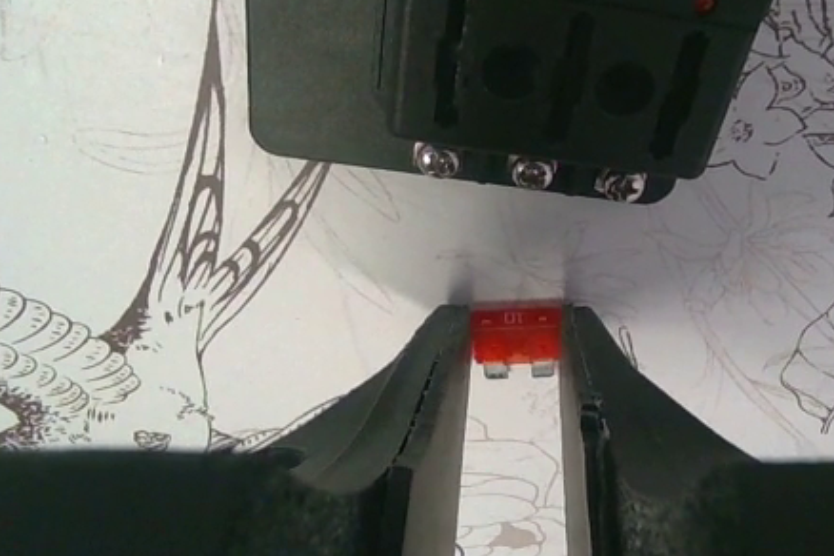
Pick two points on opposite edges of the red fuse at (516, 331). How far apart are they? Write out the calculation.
True span ≈ 1.2 cm
Endpoints: (516, 305), (516, 364)
Apparent span = 364 - 305 = 59 px
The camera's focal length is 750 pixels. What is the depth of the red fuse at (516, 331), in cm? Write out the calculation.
Distance = focal length * true span / apparent span = 750 * 1.2 / 59 = 15.3 cm
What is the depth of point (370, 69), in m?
0.112
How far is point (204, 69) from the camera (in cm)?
11.8
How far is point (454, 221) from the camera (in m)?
0.138
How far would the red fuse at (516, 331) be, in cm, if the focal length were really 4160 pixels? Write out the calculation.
Distance = focal length * true span / apparent span = 4160 * 1.2 / 59 = 84.6 cm
